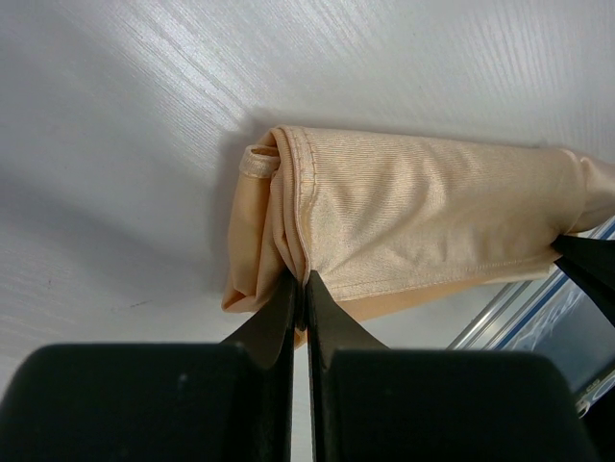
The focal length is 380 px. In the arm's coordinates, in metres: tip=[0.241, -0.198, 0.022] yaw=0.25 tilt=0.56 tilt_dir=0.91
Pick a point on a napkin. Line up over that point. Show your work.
Napkin: at (432, 221)
Going straight down, the gripper lands at: (286, 261)
Error right in the image ~ 0.070 m
Error up in the image ~ 0.007 m
Image right, in the arm's axes = (cos(yaw), sin(yaw)) = (cos(0.25), sin(0.25)) = (0.969, 0.247)
Image up, in the arm's axes = (-sin(yaw), cos(yaw)) = (-0.247, 0.969)
Move = error right * image right + error up * image up = 0.070 * (0.969, 0.247) + 0.007 * (-0.247, 0.969) = (0.066, 0.024) m
Goal = tip + move = (0.241, -0.198) + (0.066, 0.024) = (0.307, -0.174) m
Distance to move = sqrt(0.066**2 + 0.024**2) = 0.070 m
Lined up before the move (within 0.02 m)? 0.070 >= 0.02, so no
